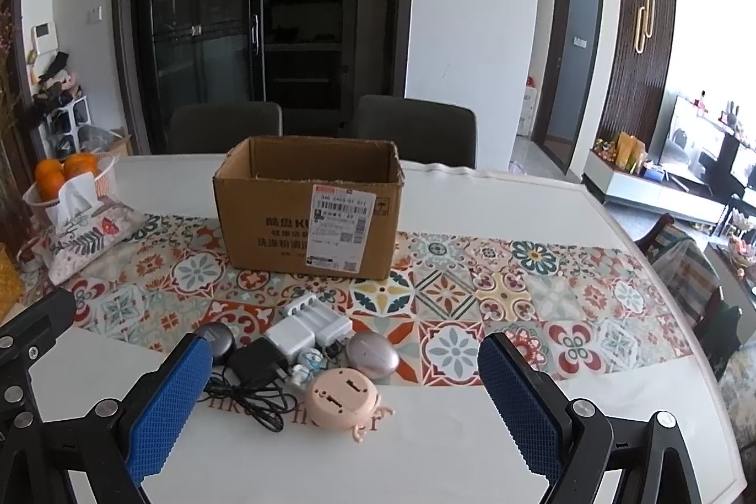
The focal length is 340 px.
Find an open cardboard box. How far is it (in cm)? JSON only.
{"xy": [309, 206], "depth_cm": 40.6}
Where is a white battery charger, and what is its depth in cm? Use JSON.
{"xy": [320, 314], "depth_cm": 42.0}
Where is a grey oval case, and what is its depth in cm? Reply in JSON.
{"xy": [373, 352], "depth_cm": 35.1}
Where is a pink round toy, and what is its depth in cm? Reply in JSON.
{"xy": [343, 399], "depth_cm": 29.9}
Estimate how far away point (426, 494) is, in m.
0.249
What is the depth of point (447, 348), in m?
0.389
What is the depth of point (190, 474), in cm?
25.1
